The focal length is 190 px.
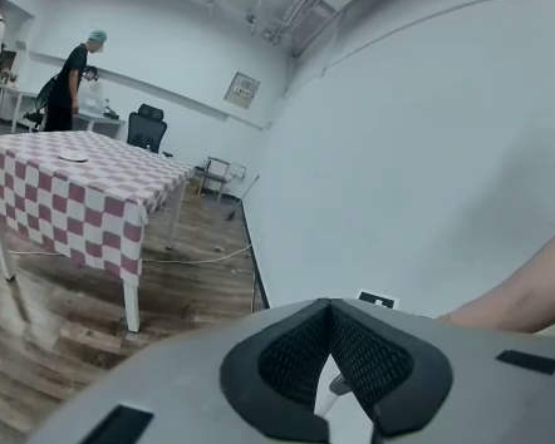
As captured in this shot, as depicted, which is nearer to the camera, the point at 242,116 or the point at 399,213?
the point at 399,213

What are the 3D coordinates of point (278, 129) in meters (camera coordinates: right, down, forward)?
(-0.031, -1.284, 2.516)

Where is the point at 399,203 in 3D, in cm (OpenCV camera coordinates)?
(41.9, -6.0, 56.5)

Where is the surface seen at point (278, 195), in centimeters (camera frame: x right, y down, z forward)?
(0.2, -25.0, 177.8)

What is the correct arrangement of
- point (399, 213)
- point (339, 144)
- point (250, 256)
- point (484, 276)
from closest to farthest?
point (484, 276), point (399, 213), point (339, 144), point (250, 256)

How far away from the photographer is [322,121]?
4.337ft

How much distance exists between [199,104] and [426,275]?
3.752m

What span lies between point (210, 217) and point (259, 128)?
1.864 metres

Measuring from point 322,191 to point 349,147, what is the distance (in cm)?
29.9

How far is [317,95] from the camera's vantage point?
5.172 feet

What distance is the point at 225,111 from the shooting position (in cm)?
306.3

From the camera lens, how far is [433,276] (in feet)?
1.323

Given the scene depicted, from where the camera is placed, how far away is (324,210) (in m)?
1.011

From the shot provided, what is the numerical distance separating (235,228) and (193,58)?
2920mm

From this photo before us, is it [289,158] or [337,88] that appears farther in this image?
[289,158]

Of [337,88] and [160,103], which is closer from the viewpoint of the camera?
[337,88]

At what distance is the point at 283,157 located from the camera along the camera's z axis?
1936 millimetres

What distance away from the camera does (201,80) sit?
9.047 ft

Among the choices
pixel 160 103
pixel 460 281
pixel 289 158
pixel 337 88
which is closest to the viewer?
pixel 460 281

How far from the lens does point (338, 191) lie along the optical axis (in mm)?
927

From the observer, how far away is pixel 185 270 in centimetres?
151.8

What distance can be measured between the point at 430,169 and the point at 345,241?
45.3 cm

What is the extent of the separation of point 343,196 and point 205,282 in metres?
1.216
